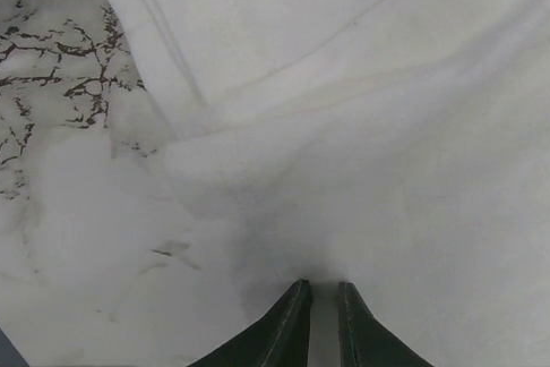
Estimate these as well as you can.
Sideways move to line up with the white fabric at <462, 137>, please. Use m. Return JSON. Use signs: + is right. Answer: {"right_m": 0.042}
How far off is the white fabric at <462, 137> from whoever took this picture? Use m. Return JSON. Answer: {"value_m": 0.131}
